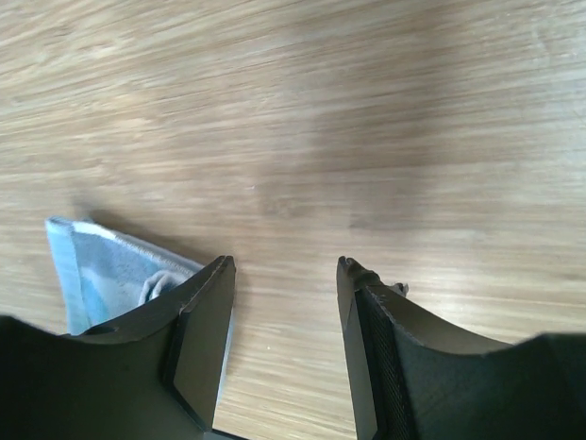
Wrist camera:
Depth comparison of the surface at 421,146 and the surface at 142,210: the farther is the surface at 142,210.
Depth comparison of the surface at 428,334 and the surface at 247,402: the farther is the surface at 247,402.
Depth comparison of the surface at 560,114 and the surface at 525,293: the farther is the surface at 525,293.
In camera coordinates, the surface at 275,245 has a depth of 7.2 in.
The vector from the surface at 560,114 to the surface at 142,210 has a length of 7.6 in.
